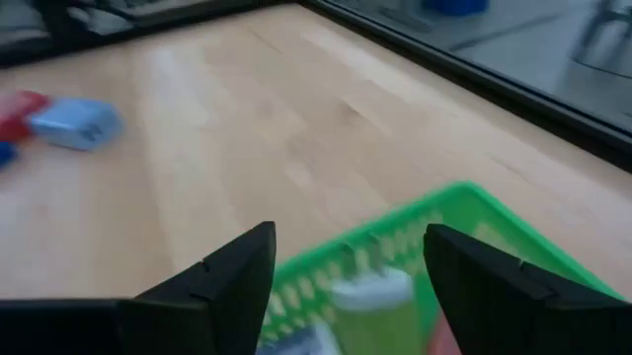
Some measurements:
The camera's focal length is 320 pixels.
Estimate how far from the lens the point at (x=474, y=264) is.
Approx. 7.6 cm
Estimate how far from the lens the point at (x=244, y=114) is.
Approx. 32.9 cm
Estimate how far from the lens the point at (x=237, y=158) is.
Approx. 27.8 cm
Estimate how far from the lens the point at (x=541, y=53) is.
Approx. 208.4 cm
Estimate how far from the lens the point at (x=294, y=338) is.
Approx. 13.7 cm
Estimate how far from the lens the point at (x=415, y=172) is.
Approx. 24.8 cm
